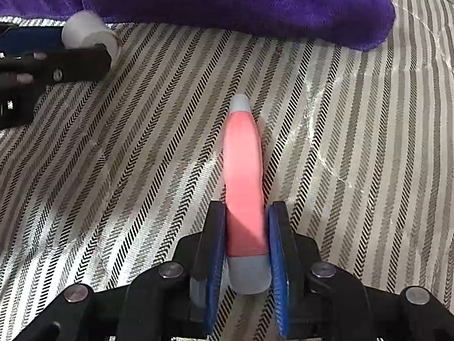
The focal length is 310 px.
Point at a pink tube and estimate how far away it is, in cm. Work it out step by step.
Pixel: (244, 188)
Endpoints: (224, 196), (263, 193)
Size in pixels = sqrt((263 - 224)**2 + (196 - 193)**2) = 39 px
Physical size ~ 1.6 cm
Depth = focal length * physical size / size in pixels = 310 * 1.6 / 39 = 12.7 cm
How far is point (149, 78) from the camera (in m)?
0.164
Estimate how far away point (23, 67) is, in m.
0.105
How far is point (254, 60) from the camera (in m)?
0.167
